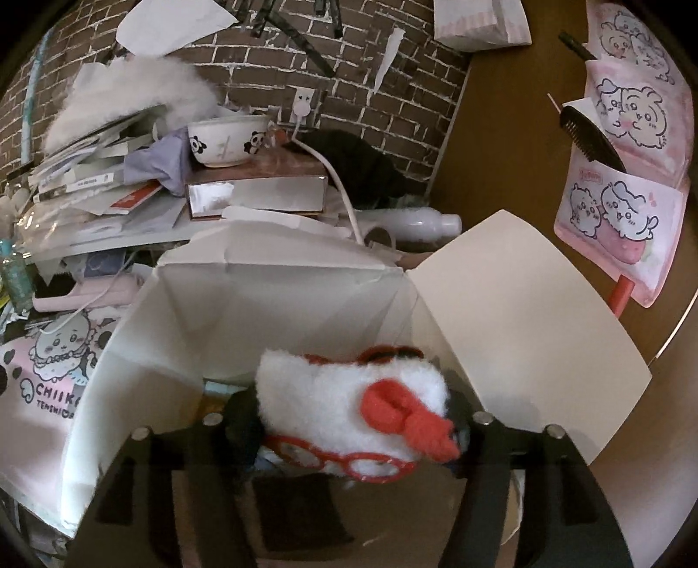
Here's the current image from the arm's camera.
How much farther into the scene does the white bottle at pixel (419, 221) lie than the open white cardboard box at pixel (279, 306)? Reply in plain English.
The white bottle at pixel (419, 221) is 21.4 cm farther back.

Is it the panda bowl at pixel (227, 142) or the white plush toy at pixel (345, 402) that's closer to the camera? Reply in plain English.
The nearer one is the white plush toy.

Need depth of the surface at (524, 177) from the camera. Reply in plain English.
It's 33.8 cm away.

How do the surface at (459, 242) and the surface at (175, 165) compare, which is closer to the camera? Reply in plain English.
Looks like the surface at (459, 242).

From the camera's point of view, which is nearer: the surface at (518, 371) or the surface at (369, 196)? Reply in plain English.
The surface at (518, 371) is nearer.

Depth to the surface at (162, 114), please. Reply in plain English.
The depth is 28.2 cm.

